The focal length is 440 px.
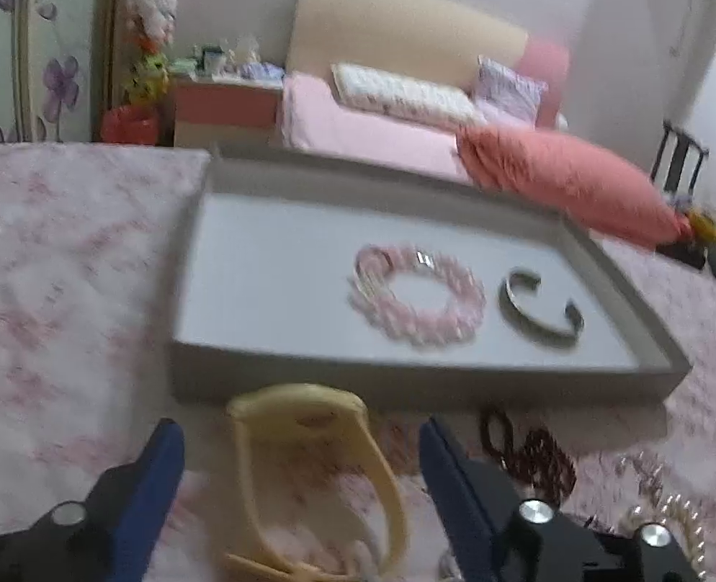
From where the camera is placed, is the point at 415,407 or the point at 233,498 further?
the point at 415,407

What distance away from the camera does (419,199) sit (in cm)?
35.6

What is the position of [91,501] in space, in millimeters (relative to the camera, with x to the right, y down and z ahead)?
(-51, 41, 68)

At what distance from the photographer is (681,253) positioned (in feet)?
6.175

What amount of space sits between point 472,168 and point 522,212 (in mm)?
1135

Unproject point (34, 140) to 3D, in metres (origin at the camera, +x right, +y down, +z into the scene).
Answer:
(-1.095, -0.549, 1.171)

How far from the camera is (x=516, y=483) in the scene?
0.178m

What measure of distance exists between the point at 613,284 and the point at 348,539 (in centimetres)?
30.5

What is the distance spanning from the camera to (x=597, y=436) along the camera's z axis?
0.218 m

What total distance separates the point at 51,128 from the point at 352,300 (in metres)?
1.673

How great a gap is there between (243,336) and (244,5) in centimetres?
210.0

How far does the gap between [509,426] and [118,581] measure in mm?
189

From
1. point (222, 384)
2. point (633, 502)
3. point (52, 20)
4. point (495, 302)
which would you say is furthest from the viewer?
point (52, 20)

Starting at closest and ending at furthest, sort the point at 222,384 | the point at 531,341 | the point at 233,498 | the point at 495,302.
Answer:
the point at 233,498 → the point at 222,384 → the point at 531,341 → the point at 495,302

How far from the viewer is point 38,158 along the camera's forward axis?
0.300 meters

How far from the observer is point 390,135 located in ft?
4.980

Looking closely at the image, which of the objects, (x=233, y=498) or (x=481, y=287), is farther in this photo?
(x=481, y=287)

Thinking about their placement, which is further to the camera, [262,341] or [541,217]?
[541,217]

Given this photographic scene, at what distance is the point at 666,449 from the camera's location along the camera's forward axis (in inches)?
8.79

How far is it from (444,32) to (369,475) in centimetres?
225.0

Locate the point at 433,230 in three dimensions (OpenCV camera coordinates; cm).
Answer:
(6.0, -4.8, 34.8)

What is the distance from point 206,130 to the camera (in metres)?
1.764

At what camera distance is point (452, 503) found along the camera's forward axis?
8.8cm
